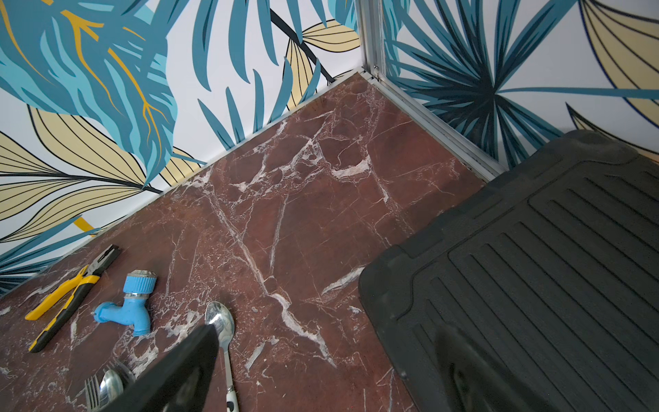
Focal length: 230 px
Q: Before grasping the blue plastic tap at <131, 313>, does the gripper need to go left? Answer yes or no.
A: yes
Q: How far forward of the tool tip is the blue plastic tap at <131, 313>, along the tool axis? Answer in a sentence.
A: The blue plastic tap at <131, 313> lies ahead of the gripper tips, along the gripper axis, by 0.165 metres.
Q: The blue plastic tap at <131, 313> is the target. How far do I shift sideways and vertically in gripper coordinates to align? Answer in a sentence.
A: The gripper should go 0.279 metres to the left and 0.193 metres down.
